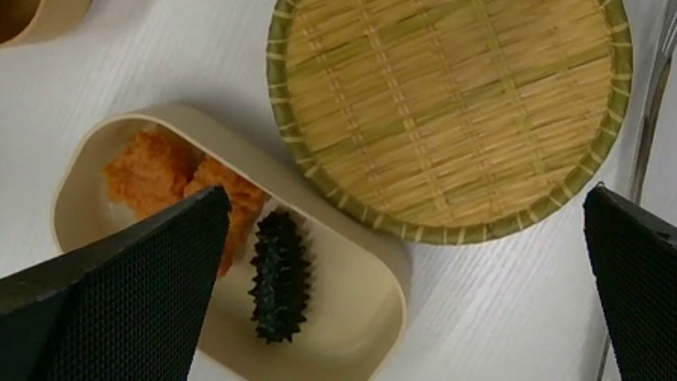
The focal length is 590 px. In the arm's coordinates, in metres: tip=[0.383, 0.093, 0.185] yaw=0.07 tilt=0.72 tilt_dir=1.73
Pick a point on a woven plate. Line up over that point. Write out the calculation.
Woven plate: at (449, 52)
Spot straight below the gripper: (430, 105)
Error right in the image ≈ 0.009 m
Error up in the image ≈ 0.027 m
Image right, in the arm's axes = (cos(yaw), sin(yaw)) = (cos(0.07), sin(0.07)) = (0.998, 0.070)
Image up, in the arm's axes = (-sin(yaw), cos(yaw)) = (-0.070, 0.998)
Move = error right × image right + error up × image up = 0.009 × (0.998, 0.070) + 0.027 × (-0.070, 0.998) = (0.007, 0.028) m
Target = tip + move = (0.383, 0.093) + (0.007, 0.028) = (0.390, 0.121) m
Distance to move = √(0.007² + 0.028²) = 0.029 m
Lined up before the move (within 0.02 m)? 0.029 ≥ 0.02, so no
